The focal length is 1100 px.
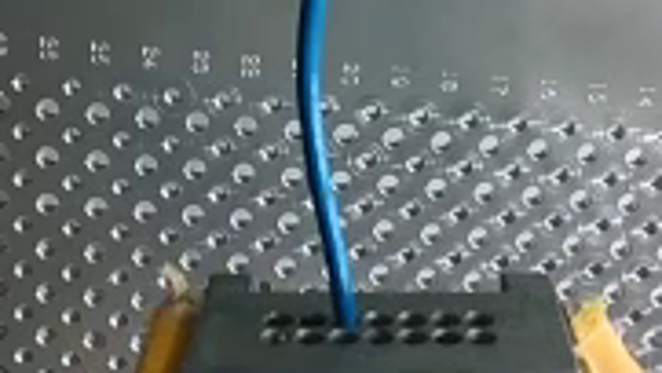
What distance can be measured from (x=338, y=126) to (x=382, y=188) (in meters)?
0.03

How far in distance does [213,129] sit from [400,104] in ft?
0.25

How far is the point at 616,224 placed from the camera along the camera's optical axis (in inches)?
17.94

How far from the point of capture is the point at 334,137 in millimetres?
447

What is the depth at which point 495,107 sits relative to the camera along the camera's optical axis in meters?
0.44

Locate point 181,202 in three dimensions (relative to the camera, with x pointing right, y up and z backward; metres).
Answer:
(-0.062, -0.007, -0.456)

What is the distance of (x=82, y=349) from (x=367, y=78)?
6.72 inches

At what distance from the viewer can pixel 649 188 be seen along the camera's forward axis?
0.45 metres

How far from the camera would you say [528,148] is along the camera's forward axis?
1.465ft

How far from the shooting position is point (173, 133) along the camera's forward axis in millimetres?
447

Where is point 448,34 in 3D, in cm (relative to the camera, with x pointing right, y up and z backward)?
(4.6, 6.0, -43.3)

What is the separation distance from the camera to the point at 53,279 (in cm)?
46.8

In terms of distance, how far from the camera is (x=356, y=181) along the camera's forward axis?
1.484 feet

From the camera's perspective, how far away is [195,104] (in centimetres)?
44.4

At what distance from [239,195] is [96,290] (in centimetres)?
7.6

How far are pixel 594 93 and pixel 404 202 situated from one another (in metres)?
0.09

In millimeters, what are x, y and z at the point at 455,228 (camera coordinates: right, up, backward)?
(52, -18, -457)
